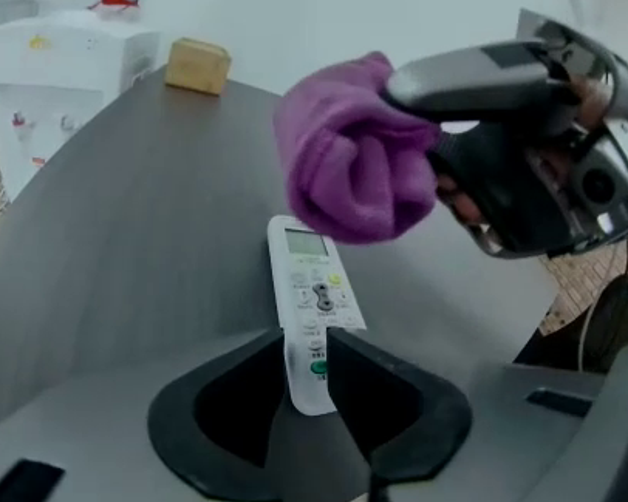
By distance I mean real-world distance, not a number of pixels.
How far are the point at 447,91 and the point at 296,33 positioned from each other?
0.659 meters

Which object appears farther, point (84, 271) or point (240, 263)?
point (240, 263)

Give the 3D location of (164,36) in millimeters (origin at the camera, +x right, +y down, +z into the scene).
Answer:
(-373, -529, 368)

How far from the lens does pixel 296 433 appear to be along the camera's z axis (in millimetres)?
98

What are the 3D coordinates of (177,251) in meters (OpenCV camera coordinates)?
(-0.087, 0.002, 0.136)

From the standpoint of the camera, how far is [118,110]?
206 millimetres

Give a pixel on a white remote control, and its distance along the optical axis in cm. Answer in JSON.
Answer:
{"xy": [308, 298], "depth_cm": 12.1}

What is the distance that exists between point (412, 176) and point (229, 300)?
4.64 inches

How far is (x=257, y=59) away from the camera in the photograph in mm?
502

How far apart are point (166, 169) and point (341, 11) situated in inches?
27.14

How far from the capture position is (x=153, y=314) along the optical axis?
0.105 metres

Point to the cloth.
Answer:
[354,164]

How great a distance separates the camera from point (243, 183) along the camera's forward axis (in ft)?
0.710

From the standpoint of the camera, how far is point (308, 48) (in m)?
0.518

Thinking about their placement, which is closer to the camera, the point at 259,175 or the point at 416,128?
the point at 416,128

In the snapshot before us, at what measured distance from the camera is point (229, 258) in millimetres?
152

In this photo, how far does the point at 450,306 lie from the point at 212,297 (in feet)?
0.732

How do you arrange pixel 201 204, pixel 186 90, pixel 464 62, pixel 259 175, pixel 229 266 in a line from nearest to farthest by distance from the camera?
pixel 464 62 → pixel 229 266 → pixel 201 204 → pixel 259 175 → pixel 186 90

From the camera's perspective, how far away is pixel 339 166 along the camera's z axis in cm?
7.9
